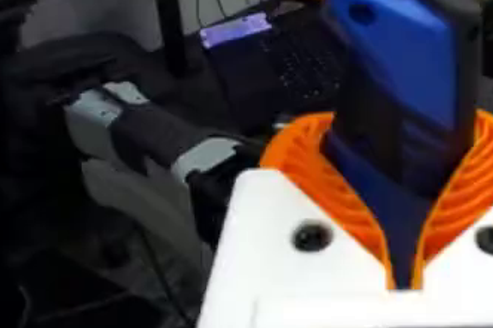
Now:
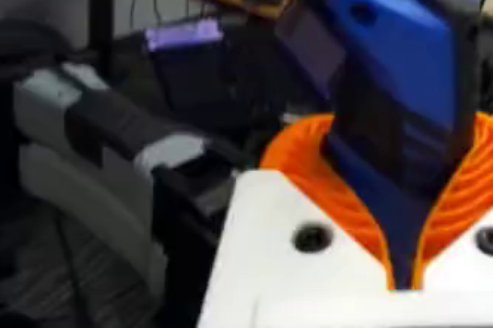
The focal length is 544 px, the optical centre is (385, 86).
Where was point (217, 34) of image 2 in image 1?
[266, 26]
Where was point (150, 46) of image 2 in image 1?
[205, 44]
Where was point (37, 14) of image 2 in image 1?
[114, 24]
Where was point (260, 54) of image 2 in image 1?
[309, 38]
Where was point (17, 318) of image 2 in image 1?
[133, 302]
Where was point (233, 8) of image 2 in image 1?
out of view
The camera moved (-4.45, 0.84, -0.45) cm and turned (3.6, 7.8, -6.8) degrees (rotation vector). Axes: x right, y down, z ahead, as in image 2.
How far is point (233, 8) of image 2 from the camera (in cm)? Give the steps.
Match in image 1: out of view, so can't triangulate
Depth by eye ≈ 158.6 cm
